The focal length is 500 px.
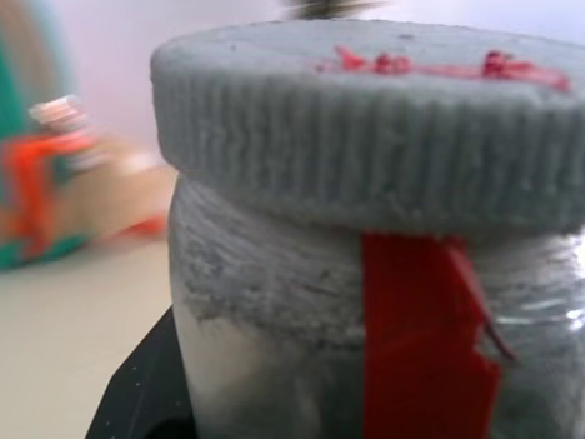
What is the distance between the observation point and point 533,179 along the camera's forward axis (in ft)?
0.168

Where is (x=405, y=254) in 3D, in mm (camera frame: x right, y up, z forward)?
(13, -4, 55)

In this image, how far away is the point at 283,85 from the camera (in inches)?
2.04

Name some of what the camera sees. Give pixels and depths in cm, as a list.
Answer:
- grey lid [418, 116]: 4.9 cm

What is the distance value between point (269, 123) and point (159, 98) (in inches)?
0.67

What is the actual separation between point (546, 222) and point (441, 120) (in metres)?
0.018

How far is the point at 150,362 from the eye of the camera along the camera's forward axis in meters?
0.068

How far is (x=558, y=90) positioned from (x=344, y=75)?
0.078ft

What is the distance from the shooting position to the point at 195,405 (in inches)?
2.40

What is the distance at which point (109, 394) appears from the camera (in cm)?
6.4

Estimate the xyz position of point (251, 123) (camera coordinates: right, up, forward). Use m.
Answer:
(-0.004, 0.010, 0.054)

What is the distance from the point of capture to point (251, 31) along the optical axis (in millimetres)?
74

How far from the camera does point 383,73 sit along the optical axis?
5.7 cm

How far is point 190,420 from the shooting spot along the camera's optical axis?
0.060 metres
